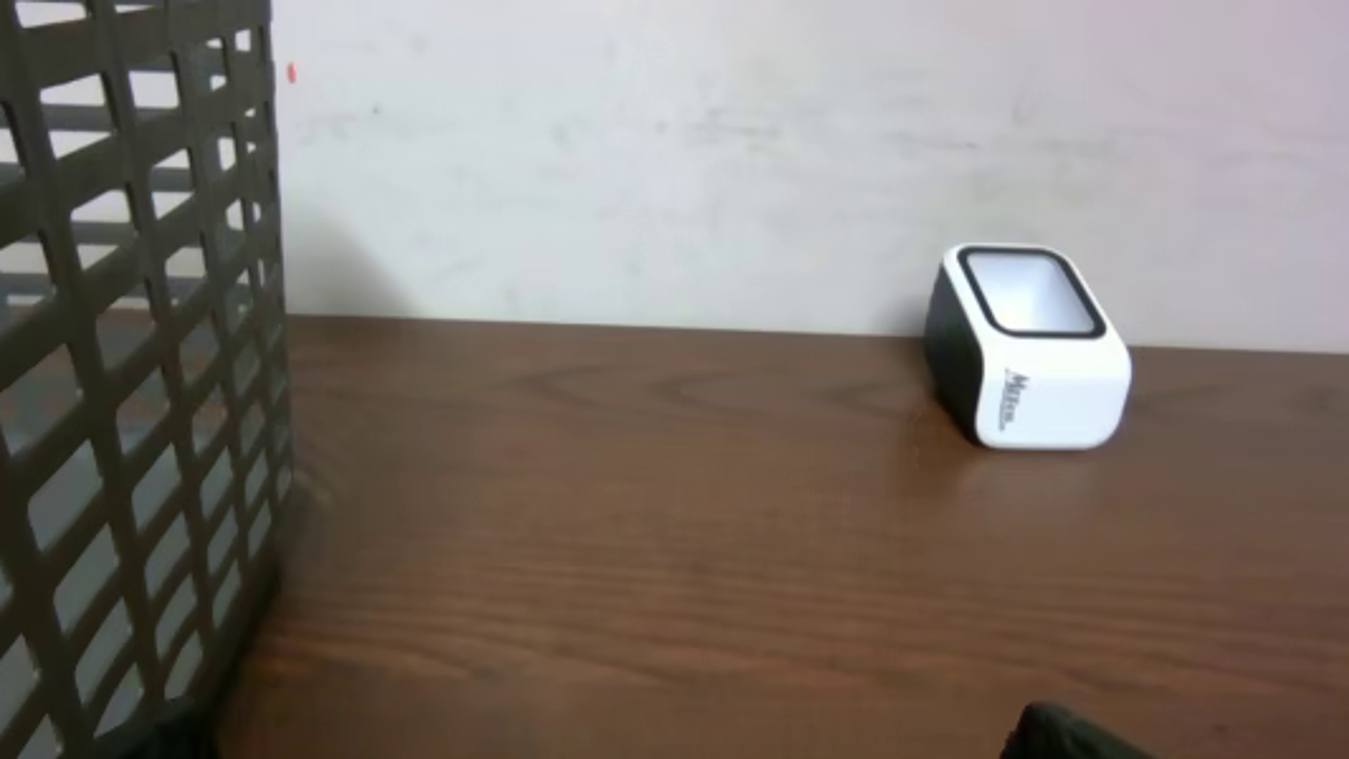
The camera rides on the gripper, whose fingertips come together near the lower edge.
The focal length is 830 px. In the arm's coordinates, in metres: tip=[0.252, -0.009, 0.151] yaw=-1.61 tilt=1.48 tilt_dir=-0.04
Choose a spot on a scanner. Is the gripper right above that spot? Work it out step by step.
Scanner: at (1028, 380)
Where the gripper would land: below the image
Offset right in the image ≈ 0.240 m
Offset up in the image ≈ 0.352 m
Image right, in the arm's axes = (cos(yaw), sin(yaw)) = (cos(-1.61), sin(-1.61)) = (-0.039, -0.999)
Image up, in the arm's axes = (-sin(yaw), cos(yaw)) = (0.999, -0.039)
Move = offset right * image right + offset up * image up = 0.240 * (-0.039, -0.999) + 0.352 * (0.999, -0.039) = (0.342, -0.253) m
Goal = tip + move = (0.252, -0.009) + (0.342, -0.253) = (0.594, -0.262) m
Distance to move = sqrt(0.342^2 + (-0.253)^2) = 0.425 m
Lined up (within 0.02 m)? 0.425 >= 0.02, so no
